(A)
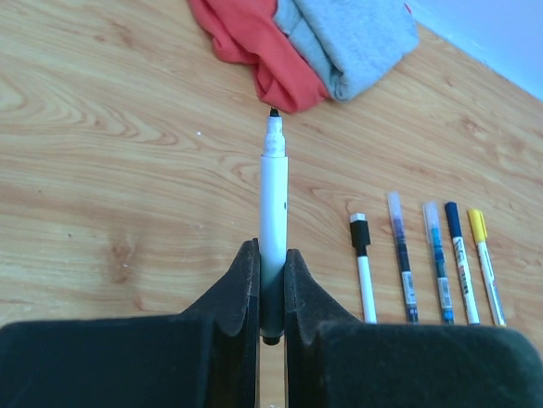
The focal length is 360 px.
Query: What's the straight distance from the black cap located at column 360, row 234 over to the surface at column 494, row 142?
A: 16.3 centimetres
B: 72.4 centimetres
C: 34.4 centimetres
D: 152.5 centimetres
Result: C: 34.4 centimetres
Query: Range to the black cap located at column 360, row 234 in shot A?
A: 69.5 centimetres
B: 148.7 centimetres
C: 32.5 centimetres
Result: C: 32.5 centimetres
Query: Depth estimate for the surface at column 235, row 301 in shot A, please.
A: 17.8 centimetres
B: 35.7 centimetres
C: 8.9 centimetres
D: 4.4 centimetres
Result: C: 8.9 centimetres
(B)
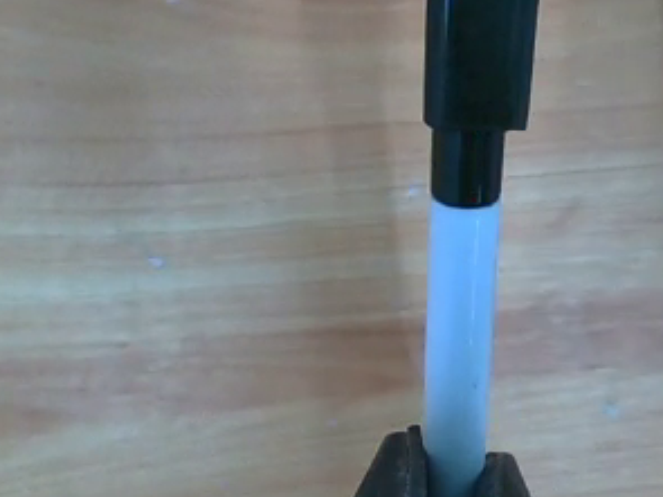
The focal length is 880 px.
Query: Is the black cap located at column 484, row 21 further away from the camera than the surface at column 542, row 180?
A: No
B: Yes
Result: A: No
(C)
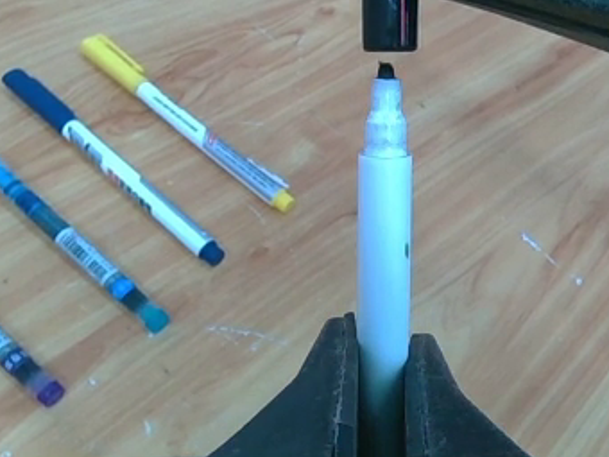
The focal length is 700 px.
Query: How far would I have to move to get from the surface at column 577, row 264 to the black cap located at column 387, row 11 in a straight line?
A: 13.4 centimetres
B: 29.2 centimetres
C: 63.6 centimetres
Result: B: 29.2 centimetres
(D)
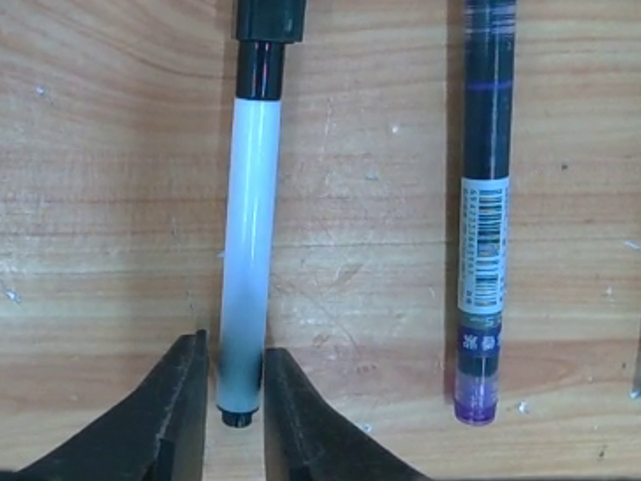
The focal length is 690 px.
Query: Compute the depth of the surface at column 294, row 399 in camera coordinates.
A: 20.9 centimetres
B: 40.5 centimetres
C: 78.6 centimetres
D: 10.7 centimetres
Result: D: 10.7 centimetres
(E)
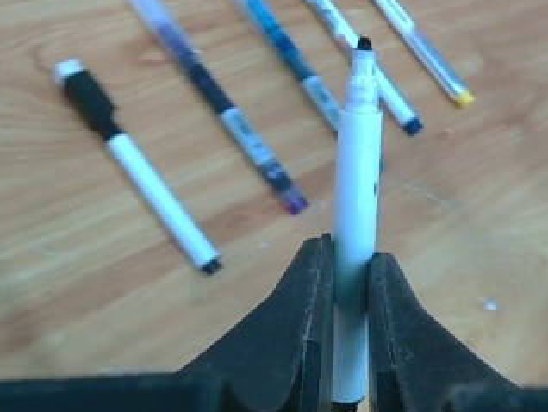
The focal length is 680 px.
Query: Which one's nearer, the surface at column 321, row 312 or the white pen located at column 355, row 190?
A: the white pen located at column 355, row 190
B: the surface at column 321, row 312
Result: B: the surface at column 321, row 312
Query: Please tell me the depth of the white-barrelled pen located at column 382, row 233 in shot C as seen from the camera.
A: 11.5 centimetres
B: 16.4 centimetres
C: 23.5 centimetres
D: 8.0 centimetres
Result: A: 11.5 centimetres
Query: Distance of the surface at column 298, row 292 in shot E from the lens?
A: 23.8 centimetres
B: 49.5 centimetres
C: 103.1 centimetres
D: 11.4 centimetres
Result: D: 11.4 centimetres
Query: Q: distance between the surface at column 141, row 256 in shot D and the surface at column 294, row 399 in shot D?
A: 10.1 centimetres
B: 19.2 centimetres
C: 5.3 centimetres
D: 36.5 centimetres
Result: C: 5.3 centimetres
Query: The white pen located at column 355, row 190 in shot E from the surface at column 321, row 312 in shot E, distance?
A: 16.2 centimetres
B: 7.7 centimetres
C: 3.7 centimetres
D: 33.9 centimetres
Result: C: 3.7 centimetres
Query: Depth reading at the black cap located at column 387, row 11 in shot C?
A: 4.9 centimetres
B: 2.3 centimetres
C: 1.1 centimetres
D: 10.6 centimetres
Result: D: 10.6 centimetres
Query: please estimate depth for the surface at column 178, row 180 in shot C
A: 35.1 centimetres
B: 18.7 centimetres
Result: A: 35.1 centimetres
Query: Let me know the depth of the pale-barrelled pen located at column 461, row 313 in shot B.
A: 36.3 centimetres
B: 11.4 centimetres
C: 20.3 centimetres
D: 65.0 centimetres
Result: B: 11.4 centimetres
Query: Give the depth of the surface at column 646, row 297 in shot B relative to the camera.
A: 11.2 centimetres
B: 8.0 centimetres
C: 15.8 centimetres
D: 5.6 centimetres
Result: C: 15.8 centimetres
